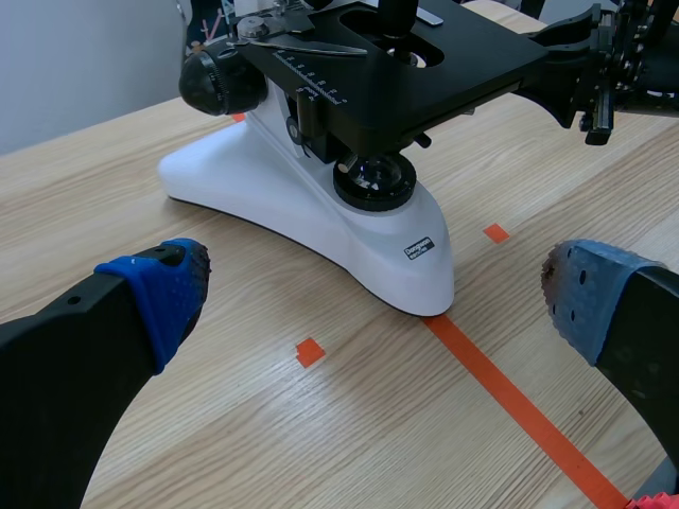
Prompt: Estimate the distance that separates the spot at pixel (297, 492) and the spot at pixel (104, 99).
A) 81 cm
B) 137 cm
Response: B)

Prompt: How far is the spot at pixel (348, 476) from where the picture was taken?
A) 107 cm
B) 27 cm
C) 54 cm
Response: B)

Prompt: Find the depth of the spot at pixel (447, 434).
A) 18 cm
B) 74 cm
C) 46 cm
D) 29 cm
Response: D)

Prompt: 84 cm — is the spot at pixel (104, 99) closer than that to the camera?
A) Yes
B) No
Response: B)

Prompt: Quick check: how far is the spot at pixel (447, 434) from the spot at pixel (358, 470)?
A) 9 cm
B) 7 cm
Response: B)

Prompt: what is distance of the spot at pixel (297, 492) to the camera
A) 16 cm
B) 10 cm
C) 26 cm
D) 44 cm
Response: C)

